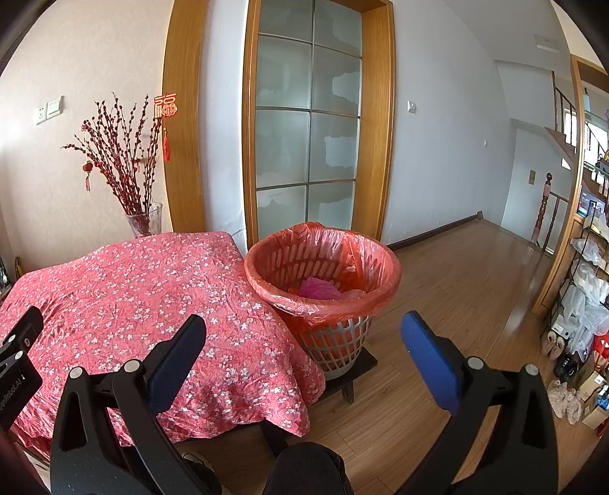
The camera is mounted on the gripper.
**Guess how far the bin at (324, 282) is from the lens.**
roughly 0.509 metres

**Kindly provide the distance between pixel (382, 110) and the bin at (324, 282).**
roughly 1.414 metres

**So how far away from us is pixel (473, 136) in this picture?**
roughly 2.060 metres

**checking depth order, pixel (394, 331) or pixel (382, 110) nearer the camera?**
pixel (394, 331)

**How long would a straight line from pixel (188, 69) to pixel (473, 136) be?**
roughly 2.951 metres

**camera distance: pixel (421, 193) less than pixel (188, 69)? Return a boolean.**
false

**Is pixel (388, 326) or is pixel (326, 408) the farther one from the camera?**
pixel (388, 326)

